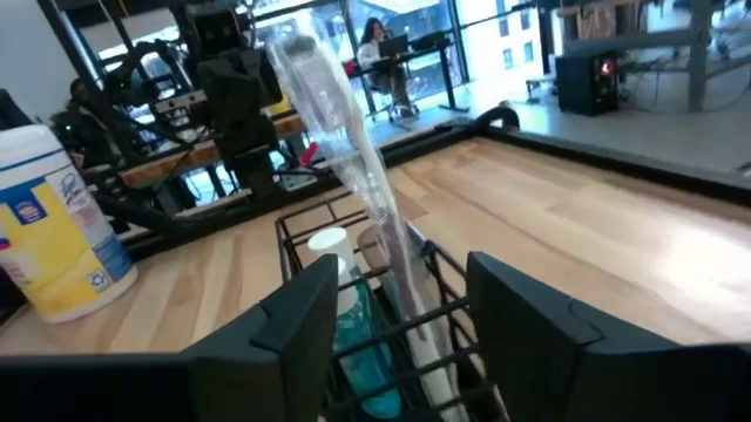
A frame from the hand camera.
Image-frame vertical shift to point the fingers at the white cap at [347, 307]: down
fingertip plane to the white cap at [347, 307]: 5.9 centimetres
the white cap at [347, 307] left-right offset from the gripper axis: left: 2.3 centimetres
